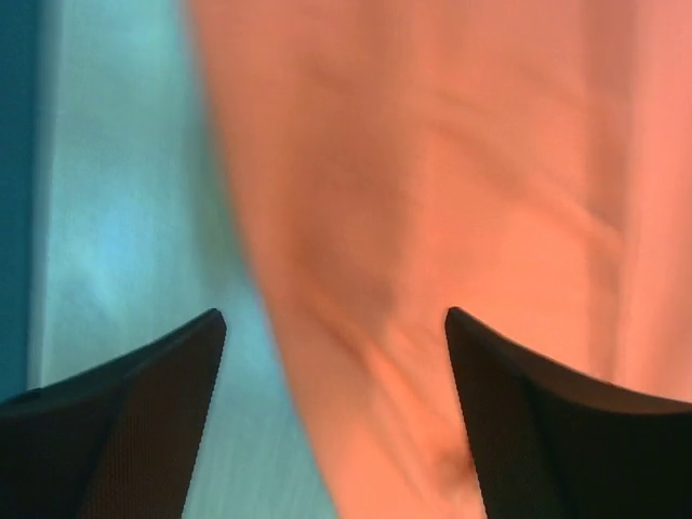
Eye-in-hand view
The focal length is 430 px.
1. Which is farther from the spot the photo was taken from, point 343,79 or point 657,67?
point 657,67
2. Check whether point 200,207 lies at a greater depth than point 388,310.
nope
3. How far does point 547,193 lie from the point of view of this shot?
21.1 cm
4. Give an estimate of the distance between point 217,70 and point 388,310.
12.8 cm
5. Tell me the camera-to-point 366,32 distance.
16.5 cm
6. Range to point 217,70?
15.7 cm
